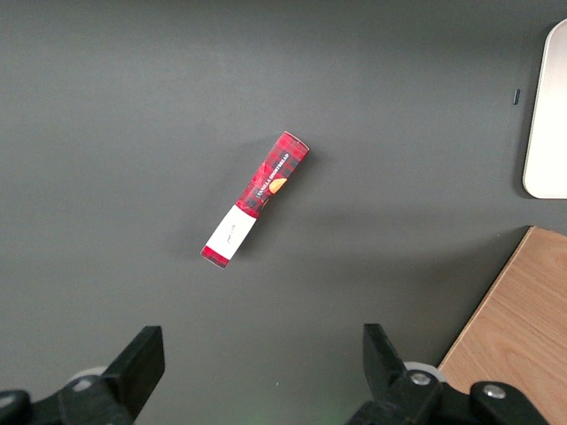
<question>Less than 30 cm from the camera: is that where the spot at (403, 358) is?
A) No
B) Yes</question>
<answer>A) No</answer>
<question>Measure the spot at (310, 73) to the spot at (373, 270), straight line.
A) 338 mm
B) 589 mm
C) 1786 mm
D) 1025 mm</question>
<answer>A) 338 mm</answer>
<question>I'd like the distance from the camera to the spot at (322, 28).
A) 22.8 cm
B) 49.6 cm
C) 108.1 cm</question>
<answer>B) 49.6 cm</answer>
